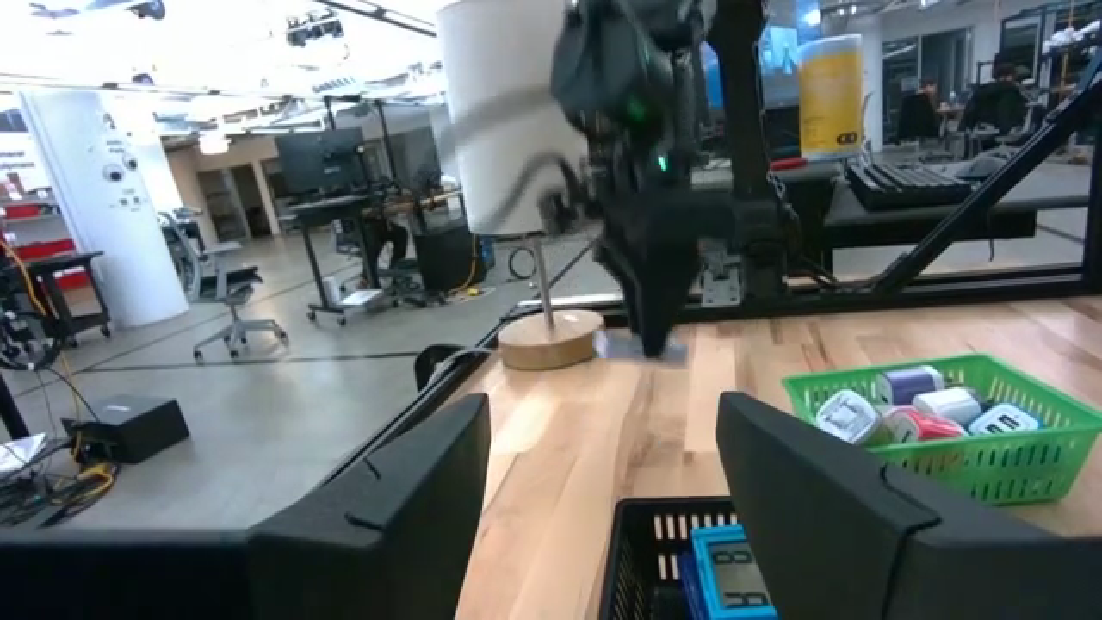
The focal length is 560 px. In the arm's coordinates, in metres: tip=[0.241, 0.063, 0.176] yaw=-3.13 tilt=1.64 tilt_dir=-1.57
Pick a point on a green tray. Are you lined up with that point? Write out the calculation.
Green tray: at (1016, 467)
Where the gripper would land if it went straight down: below the picture
Gap right in the picture ≈ 0.231 m
Gap up in the picture ≈ 0.183 m
Picture right, in the arm's axes = (cos(yaw), sin(yaw)) = (cos(-3.13), sin(-3.13)) = (-1.000, -0.012)
Picture up, in the arm's axes = (-sin(yaw), cos(yaw)) = (0.012, -1.000)
Move = gap right × picture right + gap up × picture up = 0.231 × (-1.000, -0.012) + 0.183 × (0.012, -1.000) = (-0.229, -0.186) m
New position = tip + move = (0.241, 0.063) + (-0.229, -0.186) = (0.012, -0.123) m
Distance to move = √((-0.229)² + (-0.186)²) = 0.295 m
Lined up (within 0.02 m)? 0.295 ≥ 0.02, so no
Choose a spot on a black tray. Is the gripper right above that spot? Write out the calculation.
Black tray: at (651, 522)
Where the gripper would land if it went straight down: below the picture
Gap right in the picture ≈ 0.016 m
Gap up in the picture ≈ 0.164 m
Picture right, in the arm's axes = (cos(yaw), sin(yaw)) = (cos(-3.13), sin(-3.13)) = (-1.000, -0.012)
Picture up, in the arm's axes = (-sin(yaw), cos(yaw)) = (0.012, -1.000)
Move = gap right × picture right + gap up × picture up = 0.016 × (-1.000, -0.012) + 0.164 × (0.012, -1.000) = (-0.014, -0.164) m
New position = tip + move = (0.241, 0.063) + (-0.014, -0.164) = (0.227, -0.101) m
Distance to move = √((-0.014)² + (-0.164)²) = 0.165 m
Lined up (within 0.02 m)? 0.165 ≥ 0.02, so no
